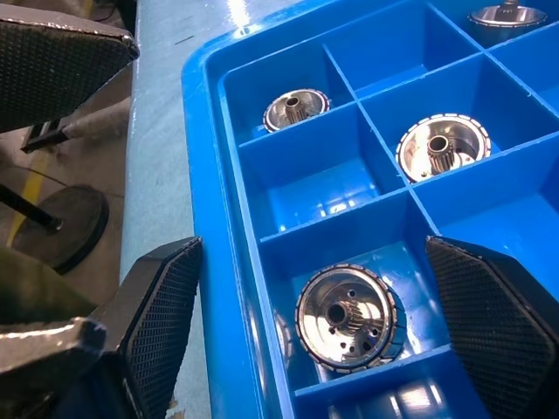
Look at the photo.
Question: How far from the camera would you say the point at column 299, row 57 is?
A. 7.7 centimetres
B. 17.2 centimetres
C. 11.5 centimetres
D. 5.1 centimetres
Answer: B

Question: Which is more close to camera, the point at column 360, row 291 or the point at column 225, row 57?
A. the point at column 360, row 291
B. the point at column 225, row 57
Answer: A

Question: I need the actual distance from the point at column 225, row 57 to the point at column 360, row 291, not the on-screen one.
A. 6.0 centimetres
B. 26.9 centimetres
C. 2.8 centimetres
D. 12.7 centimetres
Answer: D

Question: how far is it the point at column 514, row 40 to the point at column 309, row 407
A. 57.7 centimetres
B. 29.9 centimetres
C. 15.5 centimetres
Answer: C

